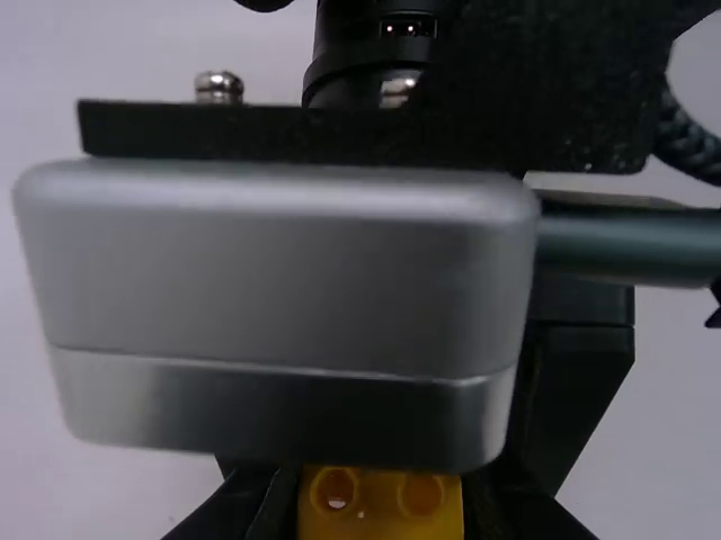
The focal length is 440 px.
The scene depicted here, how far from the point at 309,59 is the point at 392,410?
25.3 cm

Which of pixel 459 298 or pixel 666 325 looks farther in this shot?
pixel 666 325

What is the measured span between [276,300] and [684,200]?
0.216 metres

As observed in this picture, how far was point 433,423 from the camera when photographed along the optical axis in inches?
1.58

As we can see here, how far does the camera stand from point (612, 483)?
139mm

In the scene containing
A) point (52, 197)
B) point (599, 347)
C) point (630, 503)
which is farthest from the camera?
point (630, 503)

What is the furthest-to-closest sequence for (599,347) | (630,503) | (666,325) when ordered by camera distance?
(666,325) > (630,503) > (599,347)

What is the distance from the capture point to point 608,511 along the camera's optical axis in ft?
0.443

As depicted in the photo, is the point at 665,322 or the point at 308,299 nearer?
the point at 308,299

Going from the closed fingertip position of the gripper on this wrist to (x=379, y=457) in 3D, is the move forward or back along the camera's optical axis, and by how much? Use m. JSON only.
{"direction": "back", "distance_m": 0.053}

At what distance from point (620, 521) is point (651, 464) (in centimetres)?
2.2

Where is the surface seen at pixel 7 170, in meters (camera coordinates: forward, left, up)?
(0.218, 0.181, 0.052)

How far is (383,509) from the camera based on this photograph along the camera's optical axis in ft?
0.258

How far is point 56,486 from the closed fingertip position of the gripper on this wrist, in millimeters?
121

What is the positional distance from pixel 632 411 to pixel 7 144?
1.022 ft

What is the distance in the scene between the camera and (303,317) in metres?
0.037

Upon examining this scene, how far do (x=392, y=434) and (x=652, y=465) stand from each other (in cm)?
14.2

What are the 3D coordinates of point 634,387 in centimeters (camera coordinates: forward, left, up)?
(15.3, -9.3, -4.0)

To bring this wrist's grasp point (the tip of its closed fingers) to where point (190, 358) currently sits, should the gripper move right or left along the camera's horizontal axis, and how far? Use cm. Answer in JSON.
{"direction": "left", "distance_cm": 1.7}

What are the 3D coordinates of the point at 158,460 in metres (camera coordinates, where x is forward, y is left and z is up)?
(0.148, 0.072, -0.063)

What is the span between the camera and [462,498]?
0.064 metres

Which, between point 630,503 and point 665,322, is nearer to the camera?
point 630,503

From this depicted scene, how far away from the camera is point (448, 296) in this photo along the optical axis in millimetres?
36

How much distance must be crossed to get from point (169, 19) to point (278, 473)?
1.010ft

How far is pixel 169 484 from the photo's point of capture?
14.4 centimetres

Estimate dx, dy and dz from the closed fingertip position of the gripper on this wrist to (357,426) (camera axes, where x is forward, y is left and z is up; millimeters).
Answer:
(-54, 2, 20)

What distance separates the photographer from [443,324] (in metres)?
0.037
